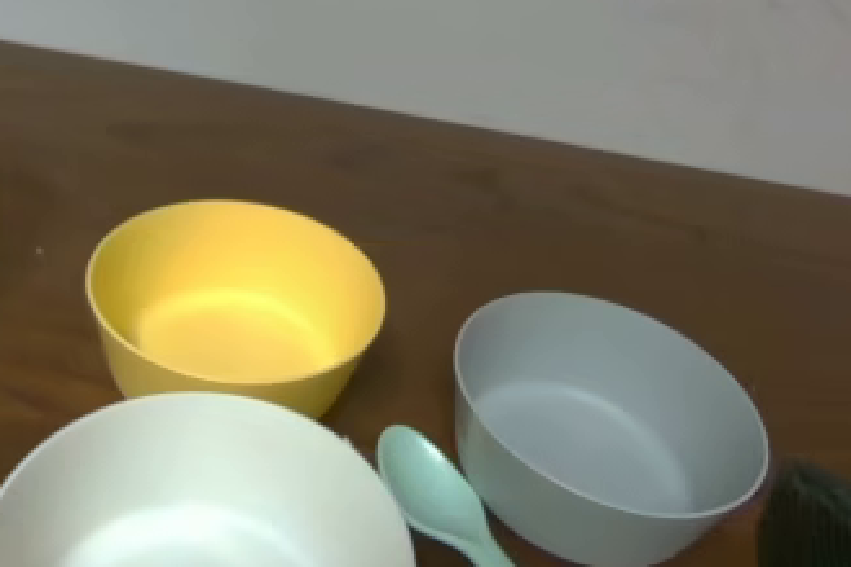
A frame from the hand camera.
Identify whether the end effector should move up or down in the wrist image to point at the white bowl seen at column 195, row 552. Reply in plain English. As shown by the wrist cam, the gripper reaches the white bowl seen at column 195, row 552 in aim by moving down.
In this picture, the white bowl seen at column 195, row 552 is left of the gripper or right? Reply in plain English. Relative to my fingers, the white bowl seen at column 195, row 552 is on my left.
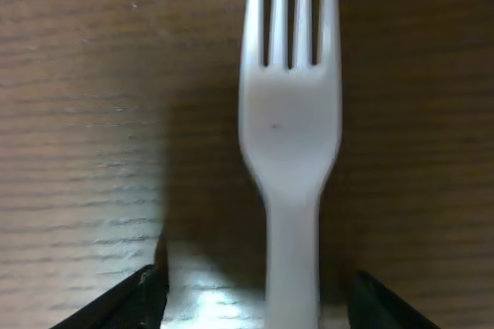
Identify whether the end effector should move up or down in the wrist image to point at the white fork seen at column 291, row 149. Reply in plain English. As shown by the wrist cam, the gripper reaches the white fork seen at column 291, row 149 in aim by moving up.
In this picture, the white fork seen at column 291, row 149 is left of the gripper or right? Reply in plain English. Relative to my fingers, the white fork seen at column 291, row 149 is on my right.
